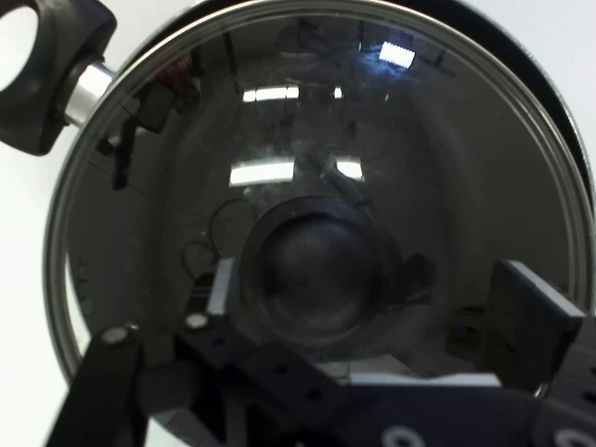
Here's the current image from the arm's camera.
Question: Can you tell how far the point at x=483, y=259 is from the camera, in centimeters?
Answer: 21.5cm.

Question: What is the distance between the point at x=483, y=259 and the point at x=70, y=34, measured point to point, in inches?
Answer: 8.8in.

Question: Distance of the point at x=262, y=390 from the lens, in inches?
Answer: 3.4in.

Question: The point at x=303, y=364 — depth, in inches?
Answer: 3.6in.

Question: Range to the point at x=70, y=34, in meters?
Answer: 0.216m.

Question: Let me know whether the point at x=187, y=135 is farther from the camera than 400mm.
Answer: Nope.

